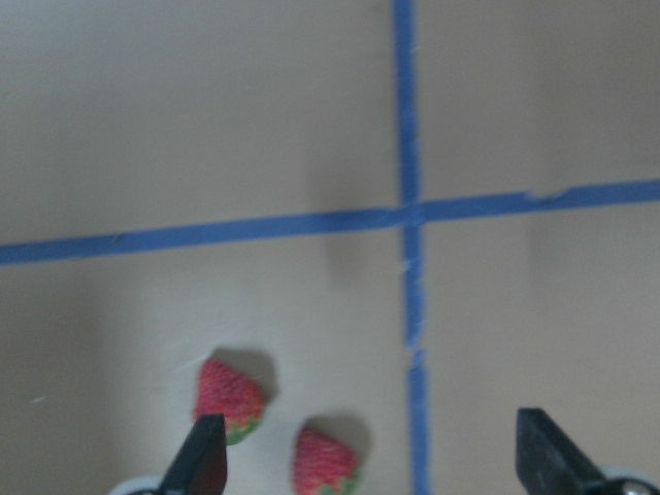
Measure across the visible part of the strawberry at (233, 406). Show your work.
Physical span: about 3.6 cm
Edge pixels: (199, 379), (256, 425)
Span in the image = sqrt((256 - 199)^2 + (425 - 379)^2) = 73 px
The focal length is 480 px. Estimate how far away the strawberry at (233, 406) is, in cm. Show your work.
Depth = focal length * physical span / span in the image = 480 * 3.6 / 73 = 23.7 cm
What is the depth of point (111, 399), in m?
0.237
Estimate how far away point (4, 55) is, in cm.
22.3
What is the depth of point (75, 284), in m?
0.232
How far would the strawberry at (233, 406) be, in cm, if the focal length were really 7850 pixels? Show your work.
Depth = focal length * physical span / span in the image = 7850 * 3.6 / 73 = 387.1 cm
